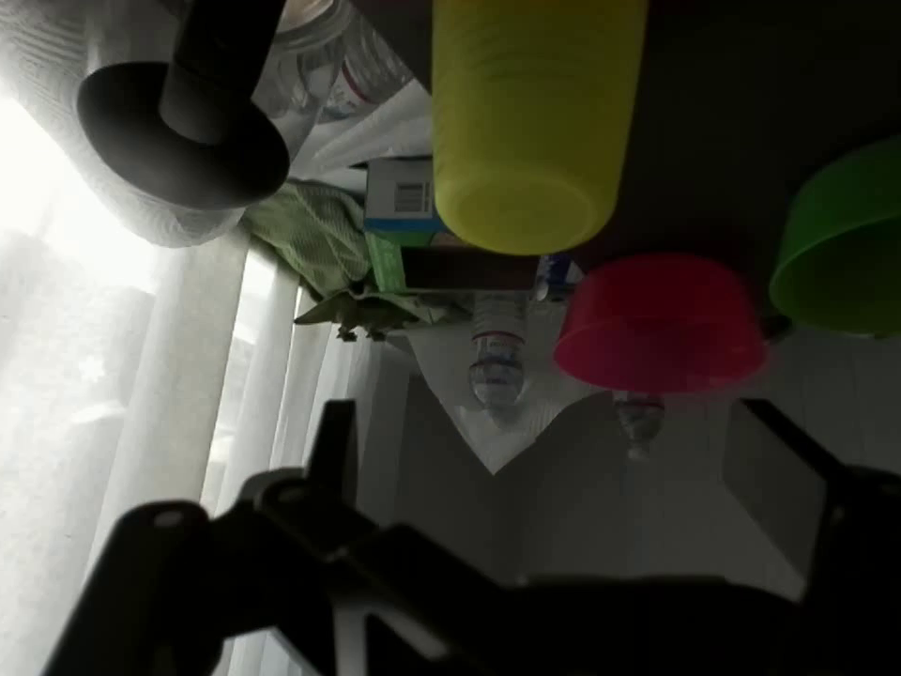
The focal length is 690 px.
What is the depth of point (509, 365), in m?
0.758
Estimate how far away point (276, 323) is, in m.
0.871
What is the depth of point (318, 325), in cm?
92.0
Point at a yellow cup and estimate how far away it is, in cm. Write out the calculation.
Pixel: (535, 132)
Edges: (433, 128), (630, 128)
Span in pixels = 630 - 433 = 197 px
Actual span ≈ 6.0 cm
Depth = focal length * actual span / span in pixels = 690 * 6.0 / 197 = 21.0 cm
